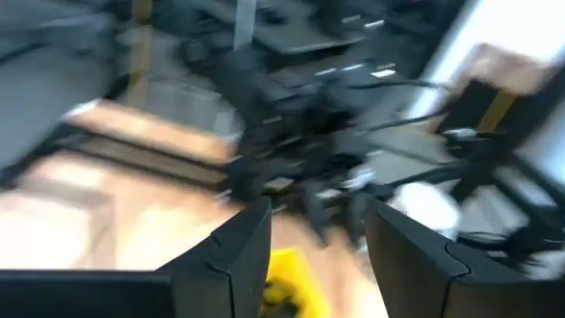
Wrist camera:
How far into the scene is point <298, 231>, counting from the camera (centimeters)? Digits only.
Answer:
55.6
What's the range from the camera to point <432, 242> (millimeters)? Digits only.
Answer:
73
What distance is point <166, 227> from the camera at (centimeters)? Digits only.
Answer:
47.9
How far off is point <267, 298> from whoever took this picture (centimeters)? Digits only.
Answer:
40.4
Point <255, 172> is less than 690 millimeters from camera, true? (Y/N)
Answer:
Y
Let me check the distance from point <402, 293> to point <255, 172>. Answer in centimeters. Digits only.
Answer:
30.8
